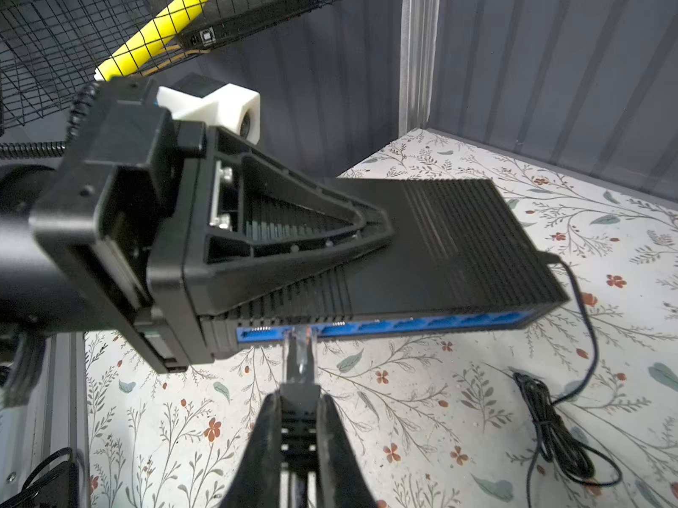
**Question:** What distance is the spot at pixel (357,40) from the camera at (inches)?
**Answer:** approximately 19.3 in

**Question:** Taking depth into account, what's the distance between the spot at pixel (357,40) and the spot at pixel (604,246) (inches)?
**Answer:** approximately 17.7 in

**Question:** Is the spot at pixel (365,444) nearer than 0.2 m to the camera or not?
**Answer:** no

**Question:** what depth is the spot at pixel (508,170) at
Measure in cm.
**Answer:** approximately 49.9 cm

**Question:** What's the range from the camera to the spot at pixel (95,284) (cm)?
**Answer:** approximately 6.5 cm

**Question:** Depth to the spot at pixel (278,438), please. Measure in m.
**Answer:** approximately 0.068 m

